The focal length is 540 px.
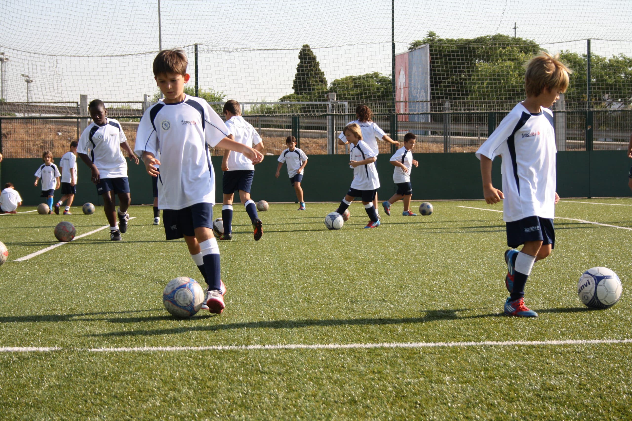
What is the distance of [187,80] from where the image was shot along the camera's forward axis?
4.08 m

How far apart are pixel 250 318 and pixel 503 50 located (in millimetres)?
18132

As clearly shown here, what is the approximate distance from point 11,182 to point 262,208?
9.22 meters

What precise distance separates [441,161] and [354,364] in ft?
51.6

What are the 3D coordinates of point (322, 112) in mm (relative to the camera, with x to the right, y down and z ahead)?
(233, -3504, 19391)

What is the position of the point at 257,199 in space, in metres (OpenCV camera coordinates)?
(-1.91, -0.34, 17.64)

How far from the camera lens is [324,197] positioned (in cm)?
1769

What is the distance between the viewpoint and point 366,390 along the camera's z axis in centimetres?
249

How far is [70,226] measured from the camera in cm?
827

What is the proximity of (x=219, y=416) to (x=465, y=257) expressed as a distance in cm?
451

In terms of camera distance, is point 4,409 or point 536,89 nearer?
point 4,409

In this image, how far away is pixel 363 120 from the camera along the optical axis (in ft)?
33.5

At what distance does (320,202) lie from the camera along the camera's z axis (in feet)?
57.6

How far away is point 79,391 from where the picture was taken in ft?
8.29

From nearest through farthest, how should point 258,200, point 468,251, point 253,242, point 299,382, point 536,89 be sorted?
point 299,382
point 536,89
point 468,251
point 253,242
point 258,200

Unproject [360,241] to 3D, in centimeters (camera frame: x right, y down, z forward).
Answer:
(64, 45, 778)

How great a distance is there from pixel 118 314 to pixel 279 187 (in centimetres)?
1390

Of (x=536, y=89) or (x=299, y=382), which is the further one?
(x=536, y=89)

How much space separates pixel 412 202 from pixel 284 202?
4.18m

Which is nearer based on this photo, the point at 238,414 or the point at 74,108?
the point at 238,414

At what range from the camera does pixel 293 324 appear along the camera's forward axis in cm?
358

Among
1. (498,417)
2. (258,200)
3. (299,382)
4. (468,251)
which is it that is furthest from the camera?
(258,200)

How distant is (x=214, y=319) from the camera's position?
376 centimetres
